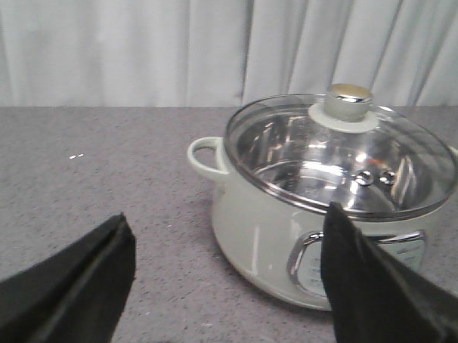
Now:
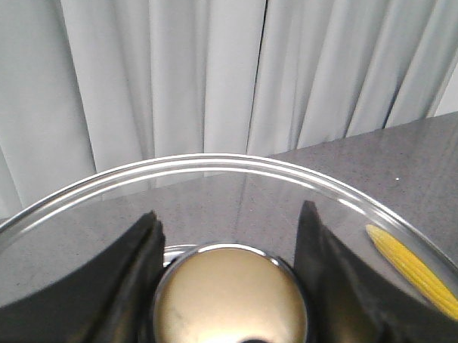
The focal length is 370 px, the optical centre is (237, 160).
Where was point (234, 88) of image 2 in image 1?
[369, 27]
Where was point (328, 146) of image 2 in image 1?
[446, 108]
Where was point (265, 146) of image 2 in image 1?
[386, 95]
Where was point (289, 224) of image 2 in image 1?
hidden
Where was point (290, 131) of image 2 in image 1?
[411, 84]
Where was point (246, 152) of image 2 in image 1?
hidden
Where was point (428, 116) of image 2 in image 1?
out of view
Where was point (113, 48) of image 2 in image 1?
out of view
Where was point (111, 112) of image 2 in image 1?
[267, 29]
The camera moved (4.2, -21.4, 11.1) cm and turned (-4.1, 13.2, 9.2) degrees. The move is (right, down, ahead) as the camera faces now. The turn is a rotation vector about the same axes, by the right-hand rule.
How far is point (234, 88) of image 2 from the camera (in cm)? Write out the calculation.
Same point in image 1: (369, 27)
Lens distortion: small
Corrected for the turn = (369, 27) rotated by (4.1, -13.2, -9.2) degrees = (257, -9)
Disparity in y = -9 - 88 = -97 px
Pixels from centre = -9 - 160 = -169 px
Depth = (focal length * move down - pixels from centre * move ahead) / disparity = (370 * (-21.4) - (-169) * 11.1) / (-97) = (-7918 - (-1875.9)) / (-97) = -6042.1 / (-97) = 62.3 cm
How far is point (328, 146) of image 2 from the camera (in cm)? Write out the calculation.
Same point in image 1: (446, 108)
Lens distortion: small
Corrected for the turn = (446, 108) rotated by (4.1, -13.2, -9.2) degrees = (336, 63)
Disparity in y = 63 - 146 = -83 px
Pixels from centre = 63 - 160 = -97 px
Depth = (focal length * move down - pixels from centre * move ahead) / disparity = (370 * (-21.4) - (-97) * 11.1) / (-83) = (-7918 - (-1076.7)) / (-83) = -6841.3 / (-83) = 82.4 cm
